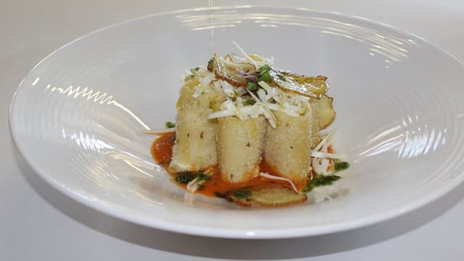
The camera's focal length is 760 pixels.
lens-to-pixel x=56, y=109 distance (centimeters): 42.2
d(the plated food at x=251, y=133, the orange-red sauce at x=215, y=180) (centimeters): 3.6
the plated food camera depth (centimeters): 42.7
